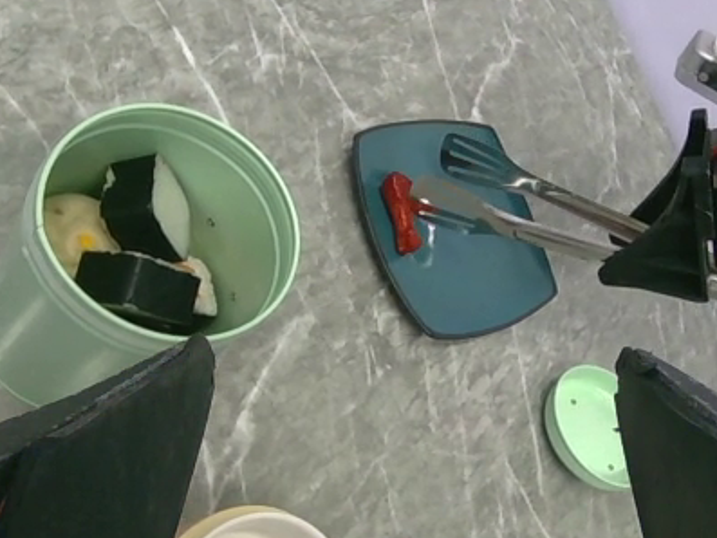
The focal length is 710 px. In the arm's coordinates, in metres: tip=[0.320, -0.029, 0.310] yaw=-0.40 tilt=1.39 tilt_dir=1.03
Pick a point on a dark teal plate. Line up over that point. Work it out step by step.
Dark teal plate: at (468, 286)
Where the gripper would land: (79, 511)
Offset right in the picture ~ 0.250 m
Offset up in the picture ~ 0.202 m
Picture right, in the arm's axes = (cos(yaw), sin(yaw)) = (cos(-0.40), sin(-0.40)) = (0.921, -0.389)
Picture up, in the arm's axes = (-sin(yaw), cos(yaw)) = (0.389, 0.921)
Move = offset right * picture right + offset up * picture up = 0.250 * (0.921, -0.389) + 0.202 * (0.389, 0.921) = (0.309, 0.089) m
Target = tip + move = (0.320, -0.029) + (0.309, 0.089) = (0.629, 0.060) m
Distance to move = sqrt(0.309**2 + 0.089**2) = 0.322 m
Already lined up (within 0.02 m)? 0.322 >= 0.02, so no
